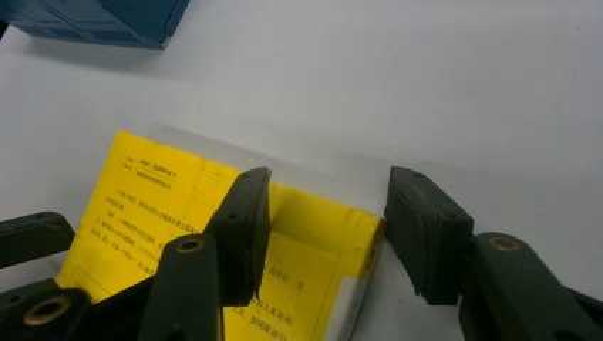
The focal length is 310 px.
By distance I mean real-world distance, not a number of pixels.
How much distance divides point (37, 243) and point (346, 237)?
0.534 ft

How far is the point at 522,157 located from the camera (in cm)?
9.7

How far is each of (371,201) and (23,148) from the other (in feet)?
1.004

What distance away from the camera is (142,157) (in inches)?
5.73

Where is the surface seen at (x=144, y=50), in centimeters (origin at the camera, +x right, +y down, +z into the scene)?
(-11.1, -8.6, 21.7)

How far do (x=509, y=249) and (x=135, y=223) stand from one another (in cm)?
13.3

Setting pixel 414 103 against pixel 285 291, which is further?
pixel 414 103

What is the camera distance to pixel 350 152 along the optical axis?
12.4 centimetres

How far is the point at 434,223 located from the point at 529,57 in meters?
0.079

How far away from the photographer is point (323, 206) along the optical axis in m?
0.089

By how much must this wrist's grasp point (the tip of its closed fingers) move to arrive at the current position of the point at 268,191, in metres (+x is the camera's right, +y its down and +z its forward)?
(-0.019, -0.001, -0.019)

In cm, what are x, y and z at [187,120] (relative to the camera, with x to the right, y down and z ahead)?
(-6.5, -2.9, 17.5)

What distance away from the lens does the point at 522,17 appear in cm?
10.9

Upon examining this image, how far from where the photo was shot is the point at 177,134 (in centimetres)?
17.6

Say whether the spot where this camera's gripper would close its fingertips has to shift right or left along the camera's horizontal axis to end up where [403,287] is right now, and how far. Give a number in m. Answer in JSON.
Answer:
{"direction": "right", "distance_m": 0.025}

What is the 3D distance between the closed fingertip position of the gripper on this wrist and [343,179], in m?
0.013

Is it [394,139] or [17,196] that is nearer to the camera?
[394,139]

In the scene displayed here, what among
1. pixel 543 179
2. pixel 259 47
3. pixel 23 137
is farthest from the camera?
pixel 23 137

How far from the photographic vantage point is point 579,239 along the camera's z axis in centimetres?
8.6

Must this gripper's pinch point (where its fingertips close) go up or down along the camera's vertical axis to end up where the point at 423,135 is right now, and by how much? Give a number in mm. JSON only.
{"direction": "up", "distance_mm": 20}

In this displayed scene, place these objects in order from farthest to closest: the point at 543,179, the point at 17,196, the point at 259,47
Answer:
1. the point at 17,196
2. the point at 259,47
3. the point at 543,179

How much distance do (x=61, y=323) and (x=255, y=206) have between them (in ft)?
0.134

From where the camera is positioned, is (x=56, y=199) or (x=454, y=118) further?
(x=56, y=199)

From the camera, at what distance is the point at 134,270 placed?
0.399ft

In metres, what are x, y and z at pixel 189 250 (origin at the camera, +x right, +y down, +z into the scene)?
(-0.023, 0.017, 0.064)

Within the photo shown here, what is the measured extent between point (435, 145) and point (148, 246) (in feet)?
0.378

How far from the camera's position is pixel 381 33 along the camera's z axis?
0.133 metres
